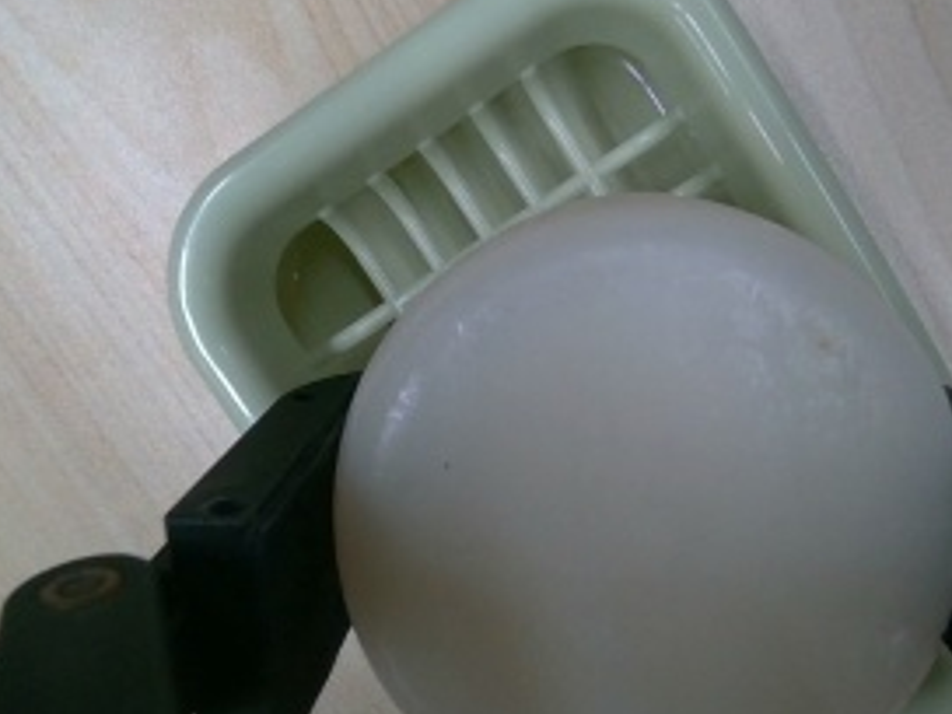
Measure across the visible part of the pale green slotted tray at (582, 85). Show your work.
True size ~ 8.0 cm
Opposite edges: (194, 200), (815, 156)
Size in the image = sqrt((815 - 194)**2 + (200 - 156)**2) = 623 px
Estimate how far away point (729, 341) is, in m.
0.07
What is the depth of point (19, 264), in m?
0.13
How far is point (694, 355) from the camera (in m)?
0.07
